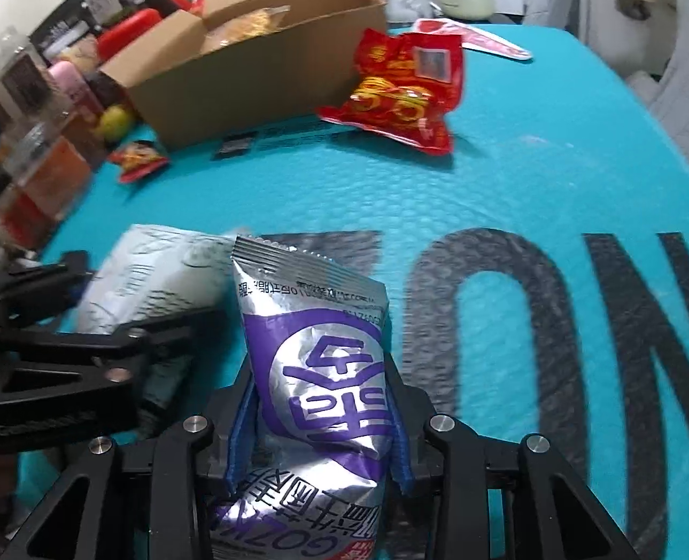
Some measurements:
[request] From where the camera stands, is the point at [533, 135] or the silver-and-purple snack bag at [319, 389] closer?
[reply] The silver-and-purple snack bag at [319, 389]
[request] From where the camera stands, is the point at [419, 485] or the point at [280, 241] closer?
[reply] The point at [419, 485]
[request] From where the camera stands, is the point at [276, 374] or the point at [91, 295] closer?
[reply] The point at [276, 374]
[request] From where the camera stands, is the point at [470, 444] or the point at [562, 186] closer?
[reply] The point at [470, 444]
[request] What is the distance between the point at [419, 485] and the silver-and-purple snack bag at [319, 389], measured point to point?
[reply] 0.036 meters
